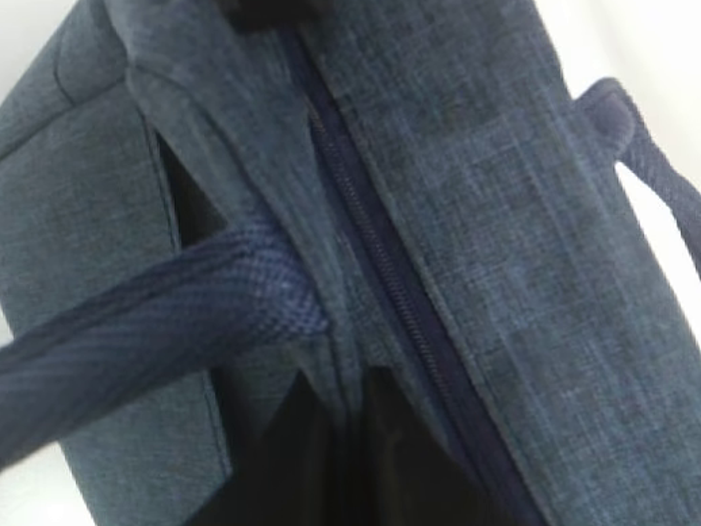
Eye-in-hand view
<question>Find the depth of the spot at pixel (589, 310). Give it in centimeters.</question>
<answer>around 12.0 cm</answer>
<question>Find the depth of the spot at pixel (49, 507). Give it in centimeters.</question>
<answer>around 26.8 cm</answer>
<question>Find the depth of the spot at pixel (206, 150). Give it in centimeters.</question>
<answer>around 10.3 cm</answer>
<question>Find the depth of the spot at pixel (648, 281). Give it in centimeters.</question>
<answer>around 12.3 cm</answer>
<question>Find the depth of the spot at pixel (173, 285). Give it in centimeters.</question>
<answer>around 9.9 cm</answer>
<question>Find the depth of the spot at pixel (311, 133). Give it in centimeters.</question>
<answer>around 11.2 cm</answer>
